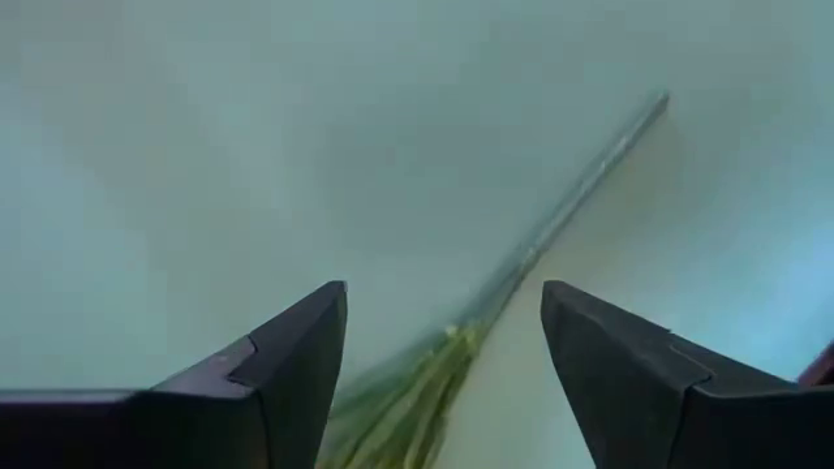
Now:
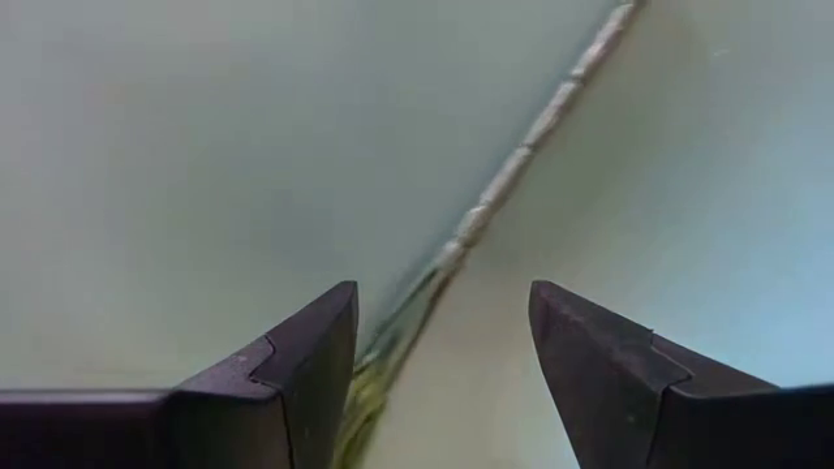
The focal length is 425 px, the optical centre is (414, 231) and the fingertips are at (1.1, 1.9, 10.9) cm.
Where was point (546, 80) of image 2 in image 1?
[590, 156]
